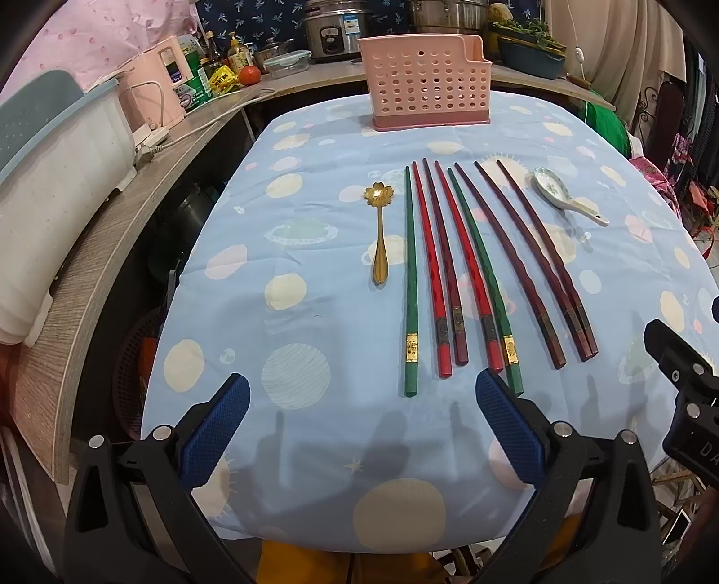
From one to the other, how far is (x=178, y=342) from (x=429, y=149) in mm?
343

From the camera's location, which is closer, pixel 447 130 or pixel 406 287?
pixel 406 287

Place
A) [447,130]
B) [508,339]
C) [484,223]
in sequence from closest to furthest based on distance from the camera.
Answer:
1. [508,339]
2. [484,223]
3. [447,130]

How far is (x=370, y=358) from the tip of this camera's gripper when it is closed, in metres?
0.043

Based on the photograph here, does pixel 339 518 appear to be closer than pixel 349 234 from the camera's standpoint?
Yes

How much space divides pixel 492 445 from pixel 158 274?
2.171 ft

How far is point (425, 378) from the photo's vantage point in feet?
0.523

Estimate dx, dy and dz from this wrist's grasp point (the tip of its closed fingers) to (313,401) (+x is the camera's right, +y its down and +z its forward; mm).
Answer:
(-29, 34, 31)

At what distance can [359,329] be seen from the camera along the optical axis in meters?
0.185

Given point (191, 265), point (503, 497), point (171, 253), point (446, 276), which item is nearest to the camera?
point (503, 497)

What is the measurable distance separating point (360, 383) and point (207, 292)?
16.3 cm

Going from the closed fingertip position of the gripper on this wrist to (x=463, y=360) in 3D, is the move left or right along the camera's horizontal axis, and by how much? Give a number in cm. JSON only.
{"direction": "right", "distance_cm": 6.3}

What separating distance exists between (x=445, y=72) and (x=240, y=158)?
1.821 feet

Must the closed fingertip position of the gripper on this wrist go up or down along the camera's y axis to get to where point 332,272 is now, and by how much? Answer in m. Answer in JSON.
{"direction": "up", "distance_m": 0.050}

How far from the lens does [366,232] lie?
235 mm

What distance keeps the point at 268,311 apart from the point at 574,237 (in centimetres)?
28.0

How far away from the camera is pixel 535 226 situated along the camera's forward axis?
8.32 inches

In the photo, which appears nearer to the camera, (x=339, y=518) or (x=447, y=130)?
(x=339, y=518)

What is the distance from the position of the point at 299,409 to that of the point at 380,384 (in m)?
0.053

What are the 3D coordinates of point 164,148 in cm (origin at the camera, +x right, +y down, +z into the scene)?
(-32.8, -23.9, 32.9)

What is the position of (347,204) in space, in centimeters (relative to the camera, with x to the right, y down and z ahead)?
(-1.3, -8.6, 26.2)

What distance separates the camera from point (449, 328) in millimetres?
175

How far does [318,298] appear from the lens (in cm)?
20.4

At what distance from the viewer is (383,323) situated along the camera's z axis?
185 mm

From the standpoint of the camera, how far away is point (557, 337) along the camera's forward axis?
15.5 cm

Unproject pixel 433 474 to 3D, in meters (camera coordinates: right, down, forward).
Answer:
(0.041, 0.102, 0.126)

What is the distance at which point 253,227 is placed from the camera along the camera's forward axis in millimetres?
267
